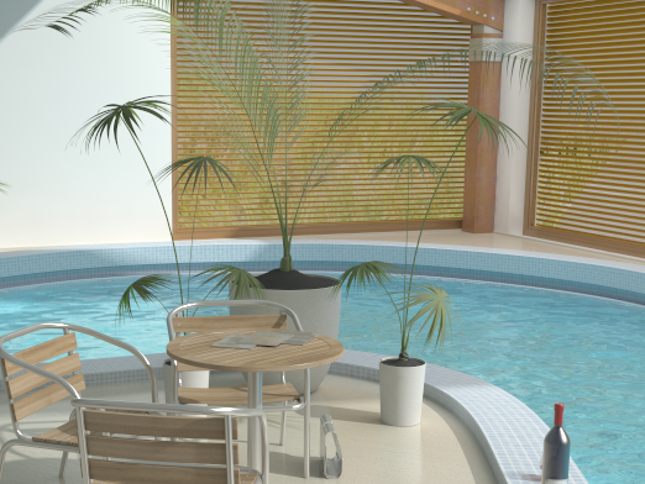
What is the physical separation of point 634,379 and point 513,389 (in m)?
0.98

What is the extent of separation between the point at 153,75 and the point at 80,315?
3.87 m

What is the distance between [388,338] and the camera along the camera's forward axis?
29.9 feet

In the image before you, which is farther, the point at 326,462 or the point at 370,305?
the point at 370,305

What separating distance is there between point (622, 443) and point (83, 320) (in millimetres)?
5077

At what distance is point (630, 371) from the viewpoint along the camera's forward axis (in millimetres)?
8146

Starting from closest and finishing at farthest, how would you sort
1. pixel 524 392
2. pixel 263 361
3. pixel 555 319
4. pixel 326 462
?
1. pixel 263 361
2. pixel 326 462
3. pixel 524 392
4. pixel 555 319

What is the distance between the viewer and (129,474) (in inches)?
140

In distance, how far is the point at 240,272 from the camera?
5.57 meters

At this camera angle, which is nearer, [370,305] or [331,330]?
[331,330]

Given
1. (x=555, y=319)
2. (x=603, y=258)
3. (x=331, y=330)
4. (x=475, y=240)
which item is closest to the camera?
(x=331, y=330)

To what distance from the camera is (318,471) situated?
499 cm

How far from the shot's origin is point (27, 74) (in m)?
12.1

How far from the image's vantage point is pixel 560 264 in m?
11.6

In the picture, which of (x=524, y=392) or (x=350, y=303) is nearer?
(x=524, y=392)

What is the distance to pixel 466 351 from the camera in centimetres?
870

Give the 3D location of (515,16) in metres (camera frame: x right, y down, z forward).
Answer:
(2.39, -2.79, 14.00)

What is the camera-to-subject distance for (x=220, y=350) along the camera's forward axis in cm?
422

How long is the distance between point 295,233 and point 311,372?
7.75 meters

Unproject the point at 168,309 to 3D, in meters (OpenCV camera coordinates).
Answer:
(-1.45, 0.63, 10.23)

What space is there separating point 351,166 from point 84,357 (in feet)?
40.7

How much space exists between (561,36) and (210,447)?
37.6 ft

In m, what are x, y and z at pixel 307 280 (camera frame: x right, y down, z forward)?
(-0.09, 0.22, 6.21)
